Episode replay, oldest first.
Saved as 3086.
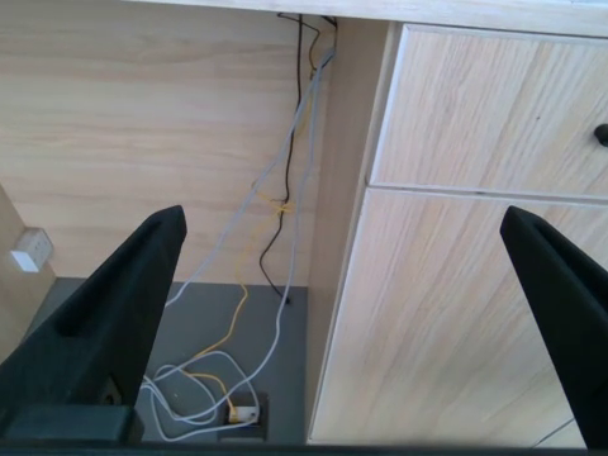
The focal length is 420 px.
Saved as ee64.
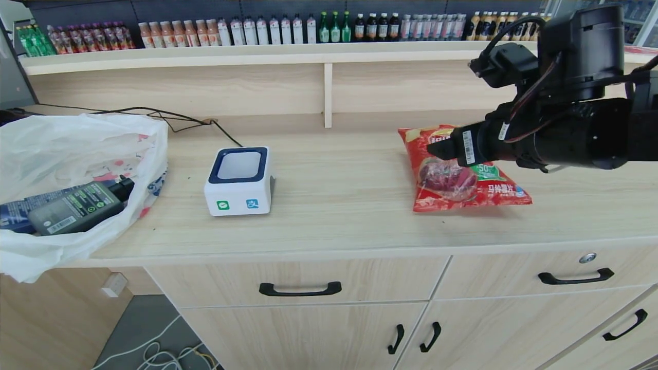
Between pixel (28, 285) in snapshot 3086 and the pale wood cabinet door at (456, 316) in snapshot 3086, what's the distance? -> 111.0 cm
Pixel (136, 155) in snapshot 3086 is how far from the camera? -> 95.6 cm
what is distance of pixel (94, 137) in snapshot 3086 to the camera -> 92.9 cm
